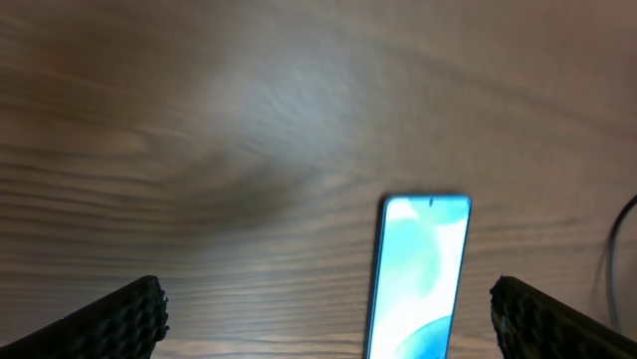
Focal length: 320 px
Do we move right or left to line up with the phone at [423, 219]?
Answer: right
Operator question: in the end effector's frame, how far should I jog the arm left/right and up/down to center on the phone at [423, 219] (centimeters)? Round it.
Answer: 8 to the right, 6 down
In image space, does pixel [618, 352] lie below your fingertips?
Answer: yes
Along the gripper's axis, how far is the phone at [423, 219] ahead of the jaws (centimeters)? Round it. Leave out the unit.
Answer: 13
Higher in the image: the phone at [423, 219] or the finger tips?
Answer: the phone at [423, 219]
